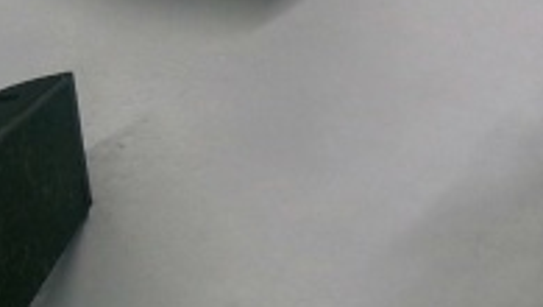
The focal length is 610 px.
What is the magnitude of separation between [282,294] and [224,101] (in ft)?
0.116

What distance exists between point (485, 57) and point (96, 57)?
7.3cm

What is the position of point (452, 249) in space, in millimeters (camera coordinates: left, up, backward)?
(-29, -16, -97)

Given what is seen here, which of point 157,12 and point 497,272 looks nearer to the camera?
point 497,272

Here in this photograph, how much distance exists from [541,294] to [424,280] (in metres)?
0.019

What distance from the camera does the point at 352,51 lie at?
0.112 metres

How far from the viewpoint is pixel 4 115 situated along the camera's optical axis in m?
0.075

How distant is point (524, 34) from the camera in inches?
4.42

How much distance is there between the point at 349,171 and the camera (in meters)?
0.103

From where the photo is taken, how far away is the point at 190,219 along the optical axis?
0.100m

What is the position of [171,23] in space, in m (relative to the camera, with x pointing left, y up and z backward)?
(0.019, 0.025, -0.115)

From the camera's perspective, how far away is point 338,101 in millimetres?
108

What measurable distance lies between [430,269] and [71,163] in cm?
5.7

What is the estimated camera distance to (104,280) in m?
0.097

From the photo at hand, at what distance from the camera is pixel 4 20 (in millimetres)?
116

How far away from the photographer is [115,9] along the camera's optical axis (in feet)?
0.383

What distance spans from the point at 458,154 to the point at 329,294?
33 mm

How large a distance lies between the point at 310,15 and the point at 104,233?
0.054m

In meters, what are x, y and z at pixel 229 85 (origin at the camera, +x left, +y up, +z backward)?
(0.007, 0.012, -0.110)
